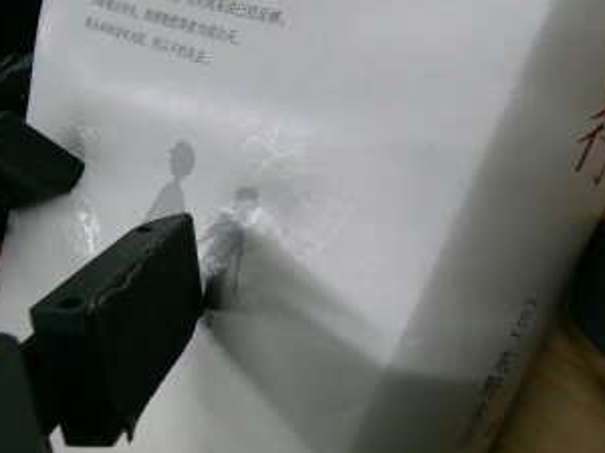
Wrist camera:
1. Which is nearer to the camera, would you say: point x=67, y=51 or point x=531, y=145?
It looks like point x=531, y=145 is nearer.
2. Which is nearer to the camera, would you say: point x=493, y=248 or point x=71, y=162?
It looks like point x=493, y=248 is nearer.
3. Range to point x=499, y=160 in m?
0.071 metres, roughly.
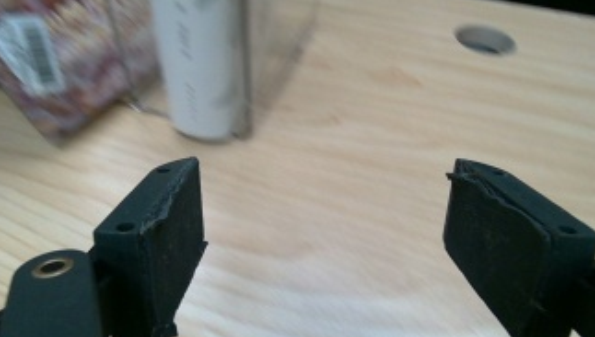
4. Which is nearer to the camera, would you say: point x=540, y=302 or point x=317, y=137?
It looks like point x=540, y=302 is nearer.
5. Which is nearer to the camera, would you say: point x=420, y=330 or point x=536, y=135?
It looks like point x=420, y=330 is nearer.
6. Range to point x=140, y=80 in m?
0.260 metres, roughly.
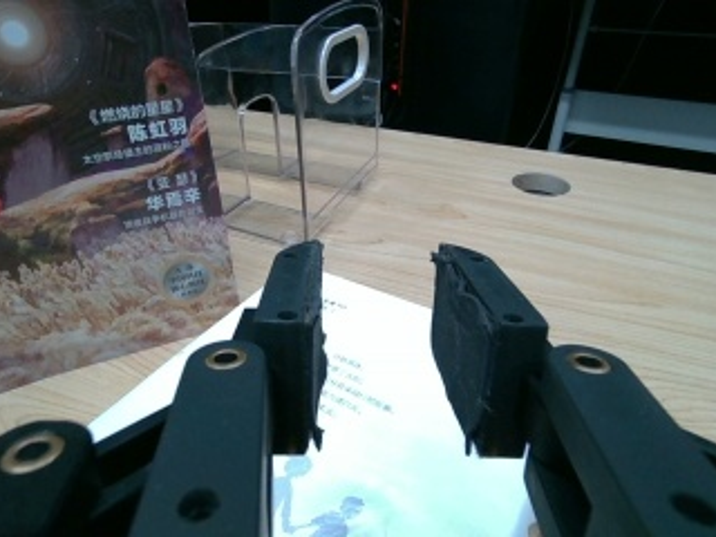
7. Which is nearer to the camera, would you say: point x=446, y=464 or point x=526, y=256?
It looks like point x=446, y=464 is nearer.
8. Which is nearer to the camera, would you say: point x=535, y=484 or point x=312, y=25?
It looks like point x=535, y=484 is nearer.
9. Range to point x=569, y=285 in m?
0.315 metres, roughly.
